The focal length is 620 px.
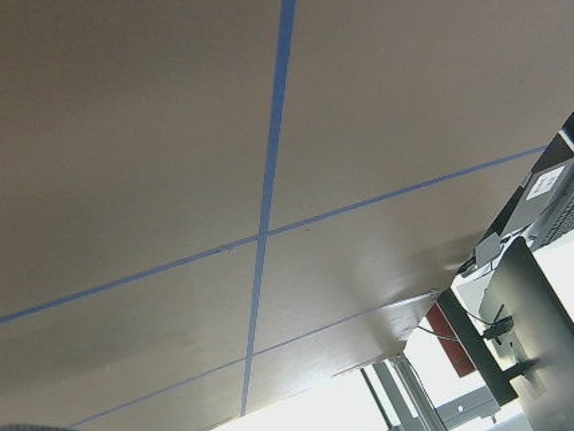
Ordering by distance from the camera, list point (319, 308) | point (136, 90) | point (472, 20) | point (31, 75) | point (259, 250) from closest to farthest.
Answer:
point (31, 75), point (136, 90), point (472, 20), point (259, 250), point (319, 308)

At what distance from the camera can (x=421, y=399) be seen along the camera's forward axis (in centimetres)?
140.5

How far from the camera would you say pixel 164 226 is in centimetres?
59.1

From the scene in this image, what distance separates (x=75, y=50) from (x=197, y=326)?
1.649 ft

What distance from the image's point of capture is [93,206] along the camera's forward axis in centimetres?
52.0

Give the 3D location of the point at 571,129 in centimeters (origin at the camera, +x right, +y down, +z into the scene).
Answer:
(46.2, -14.0, 99.7)

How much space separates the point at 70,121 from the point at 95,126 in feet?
0.060

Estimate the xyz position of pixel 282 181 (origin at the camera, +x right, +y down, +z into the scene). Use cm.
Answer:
(-0.4, -3.2, 60.9)

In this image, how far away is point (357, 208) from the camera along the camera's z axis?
0.726 m

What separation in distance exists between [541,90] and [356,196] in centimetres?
23.0

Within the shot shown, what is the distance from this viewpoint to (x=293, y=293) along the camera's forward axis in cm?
86.7

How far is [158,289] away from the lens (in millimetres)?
692

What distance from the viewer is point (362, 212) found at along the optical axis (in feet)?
2.441

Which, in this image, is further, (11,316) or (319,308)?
(319,308)

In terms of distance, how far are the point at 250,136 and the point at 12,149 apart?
0.181 m

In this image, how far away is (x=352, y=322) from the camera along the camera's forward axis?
3.633 feet

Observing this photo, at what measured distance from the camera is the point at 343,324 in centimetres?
109.1

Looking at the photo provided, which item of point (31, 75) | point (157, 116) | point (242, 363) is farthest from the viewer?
point (242, 363)

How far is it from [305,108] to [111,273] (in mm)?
256

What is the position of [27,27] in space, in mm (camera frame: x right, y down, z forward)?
(-144, -104, 362)

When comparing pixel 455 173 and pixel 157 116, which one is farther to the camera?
pixel 455 173

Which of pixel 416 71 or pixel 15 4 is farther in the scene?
pixel 416 71

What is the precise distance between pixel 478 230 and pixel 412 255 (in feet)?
0.391
